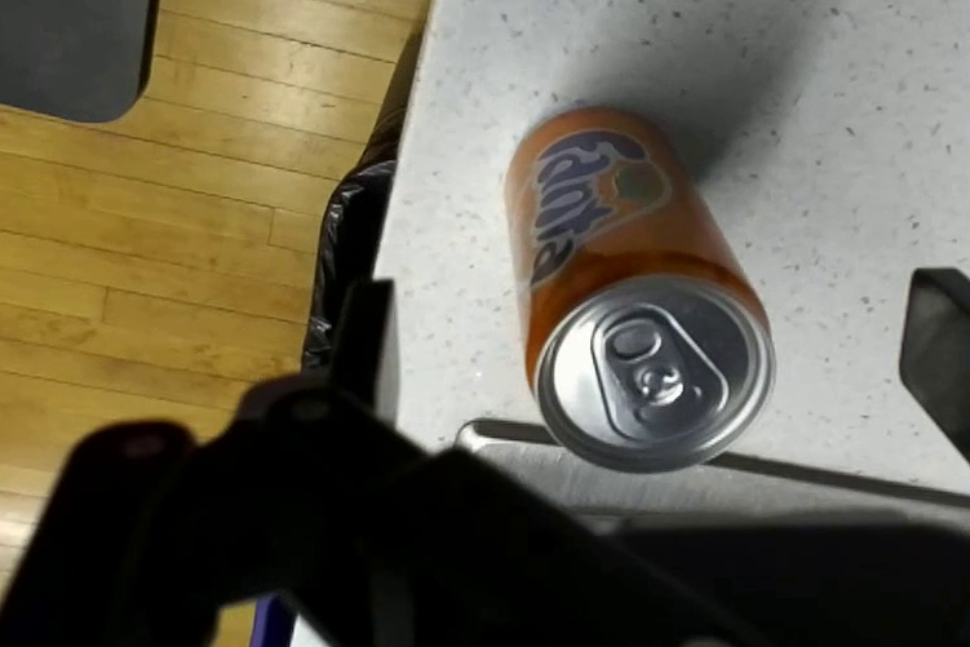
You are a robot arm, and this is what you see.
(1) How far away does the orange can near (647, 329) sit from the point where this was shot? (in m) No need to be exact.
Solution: Roughly 0.22 m.
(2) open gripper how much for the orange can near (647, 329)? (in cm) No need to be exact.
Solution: About 5 cm.
